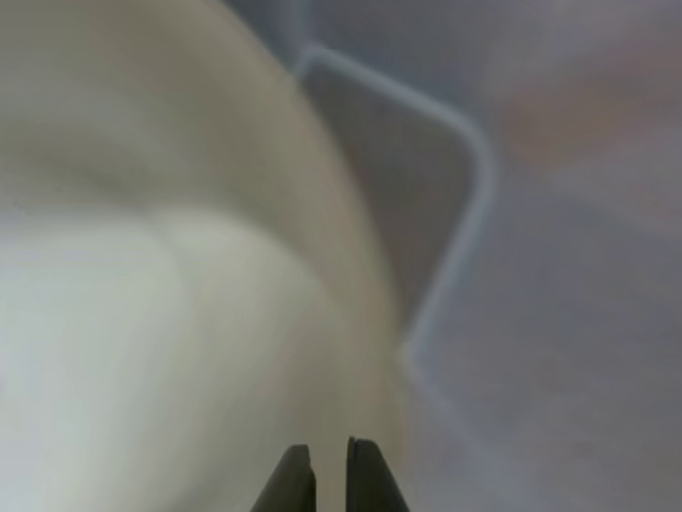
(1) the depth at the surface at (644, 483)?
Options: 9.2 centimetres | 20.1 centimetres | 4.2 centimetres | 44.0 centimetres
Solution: 20.1 centimetres
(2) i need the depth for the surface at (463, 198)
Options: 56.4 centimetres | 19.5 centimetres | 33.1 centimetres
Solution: 19.5 centimetres
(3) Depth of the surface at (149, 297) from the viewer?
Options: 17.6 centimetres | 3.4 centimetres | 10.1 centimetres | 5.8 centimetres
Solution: 17.6 centimetres
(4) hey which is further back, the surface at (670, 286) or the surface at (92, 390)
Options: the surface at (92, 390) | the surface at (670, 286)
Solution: the surface at (670, 286)
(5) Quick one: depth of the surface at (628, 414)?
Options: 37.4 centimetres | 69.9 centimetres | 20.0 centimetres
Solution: 20.0 centimetres
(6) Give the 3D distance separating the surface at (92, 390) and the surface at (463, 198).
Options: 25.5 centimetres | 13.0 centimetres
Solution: 13.0 centimetres
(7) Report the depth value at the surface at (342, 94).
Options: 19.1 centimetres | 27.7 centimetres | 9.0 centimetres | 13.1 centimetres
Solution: 19.1 centimetres
